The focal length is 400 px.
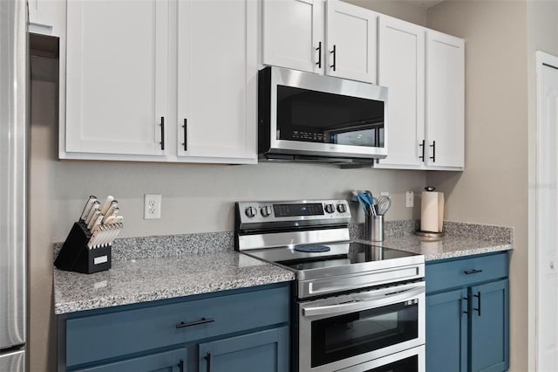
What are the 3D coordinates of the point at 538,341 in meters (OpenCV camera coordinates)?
(1.54, 0.92, 2.35)

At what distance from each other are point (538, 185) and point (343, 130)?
1.26 meters

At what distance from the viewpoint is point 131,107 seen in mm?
1618

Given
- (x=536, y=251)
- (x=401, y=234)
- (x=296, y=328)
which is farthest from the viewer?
(x=401, y=234)

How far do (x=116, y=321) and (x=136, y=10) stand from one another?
1.21 meters

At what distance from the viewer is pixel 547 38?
95.8 inches

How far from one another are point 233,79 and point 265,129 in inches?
10.7

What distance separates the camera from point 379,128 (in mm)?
2191

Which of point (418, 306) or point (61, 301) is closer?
point (61, 301)

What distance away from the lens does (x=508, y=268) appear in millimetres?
2398

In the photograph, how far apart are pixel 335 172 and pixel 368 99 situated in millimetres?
548

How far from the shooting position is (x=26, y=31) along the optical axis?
1102 mm

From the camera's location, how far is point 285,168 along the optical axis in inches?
91.7

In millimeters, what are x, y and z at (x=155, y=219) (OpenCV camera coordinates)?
(-604, 164, 1940)

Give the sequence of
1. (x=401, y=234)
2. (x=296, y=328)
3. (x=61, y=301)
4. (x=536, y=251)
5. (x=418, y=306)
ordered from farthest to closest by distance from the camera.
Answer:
(x=401, y=234) > (x=536, y=251) > (x=418, y=306) > (x=296, y=328) > (x=61, y=301)

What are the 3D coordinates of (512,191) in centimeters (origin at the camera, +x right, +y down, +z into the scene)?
(140, 3, 239)

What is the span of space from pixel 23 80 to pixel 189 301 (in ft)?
2.78

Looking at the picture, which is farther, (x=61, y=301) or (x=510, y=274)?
(x=510, y=274)

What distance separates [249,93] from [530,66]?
5.60 ft

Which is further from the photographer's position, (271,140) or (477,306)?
(477,306)

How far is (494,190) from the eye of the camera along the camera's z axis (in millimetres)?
2486

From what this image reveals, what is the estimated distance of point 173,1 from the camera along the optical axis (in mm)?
1700

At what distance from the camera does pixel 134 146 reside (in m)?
1.62
